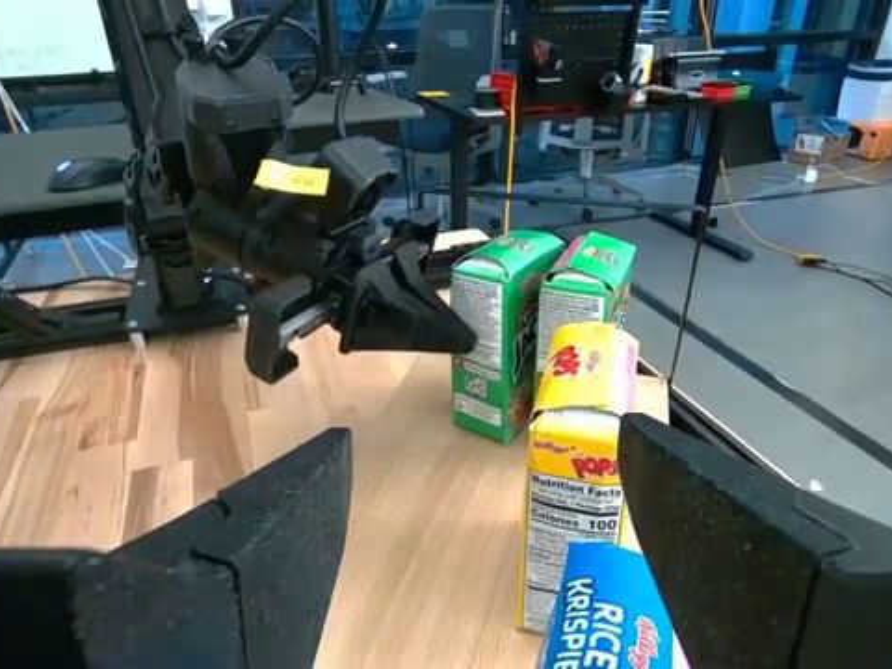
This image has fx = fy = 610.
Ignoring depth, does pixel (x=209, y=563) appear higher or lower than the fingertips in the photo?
Pixel (x=209, y=563) is lower in the photo.
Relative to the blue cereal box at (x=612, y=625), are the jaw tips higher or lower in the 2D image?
The jaw tips are higher in the 2D image.
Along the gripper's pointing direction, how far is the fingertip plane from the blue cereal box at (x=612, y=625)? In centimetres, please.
About 1.3 centimetres, forward only.
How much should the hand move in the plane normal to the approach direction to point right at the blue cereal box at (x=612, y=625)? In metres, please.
The gripper should go 0.032 metres to the right and 0.058 metres down.
